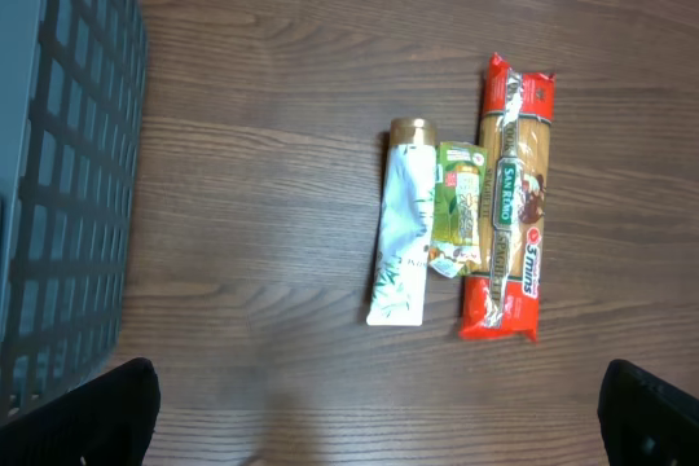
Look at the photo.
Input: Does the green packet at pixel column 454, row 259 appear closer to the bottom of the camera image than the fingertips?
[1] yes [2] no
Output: [2]
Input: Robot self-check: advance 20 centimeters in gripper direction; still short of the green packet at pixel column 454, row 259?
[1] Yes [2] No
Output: [1]
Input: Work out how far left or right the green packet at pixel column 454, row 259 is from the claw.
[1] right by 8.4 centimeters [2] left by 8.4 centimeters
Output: [1]
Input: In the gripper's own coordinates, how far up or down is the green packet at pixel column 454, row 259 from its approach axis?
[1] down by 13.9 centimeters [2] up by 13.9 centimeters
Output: [1]
